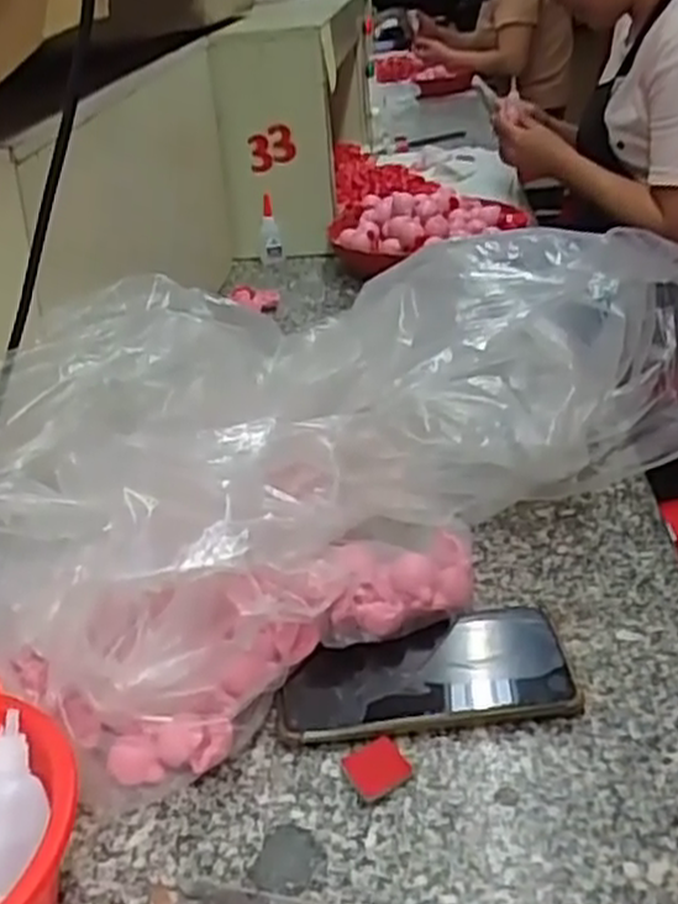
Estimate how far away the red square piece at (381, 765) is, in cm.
45.4
